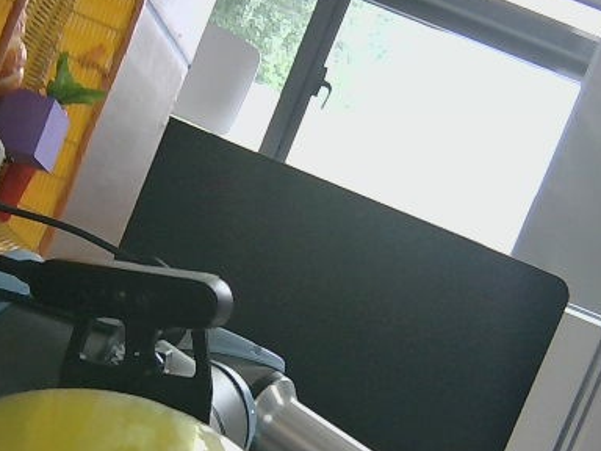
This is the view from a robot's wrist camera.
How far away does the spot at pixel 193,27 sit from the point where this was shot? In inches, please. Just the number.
53.0
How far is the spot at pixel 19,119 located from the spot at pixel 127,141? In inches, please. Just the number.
21.3
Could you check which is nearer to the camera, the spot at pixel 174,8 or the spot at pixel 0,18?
spot at pixel 0,18
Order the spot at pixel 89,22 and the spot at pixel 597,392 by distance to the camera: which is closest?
spot at pixel 89,22
